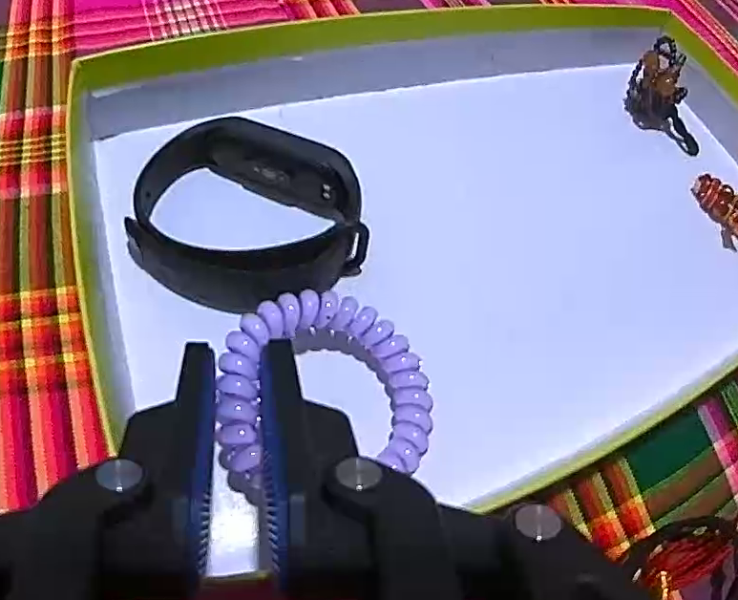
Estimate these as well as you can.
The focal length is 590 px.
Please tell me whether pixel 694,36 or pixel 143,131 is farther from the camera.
pixel 694,36

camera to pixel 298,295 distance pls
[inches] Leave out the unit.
6.1

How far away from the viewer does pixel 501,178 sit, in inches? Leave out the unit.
7.8

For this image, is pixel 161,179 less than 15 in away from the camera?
yes

